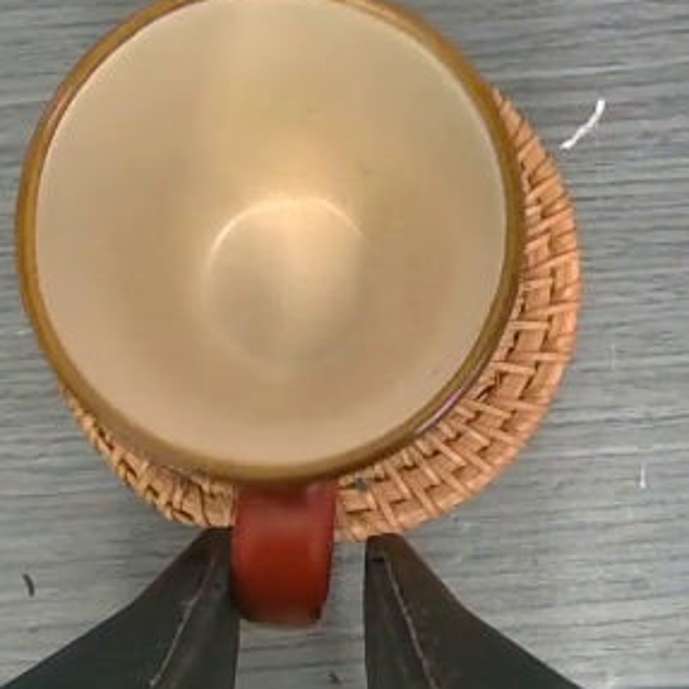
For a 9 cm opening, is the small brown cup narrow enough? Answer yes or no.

Yes.

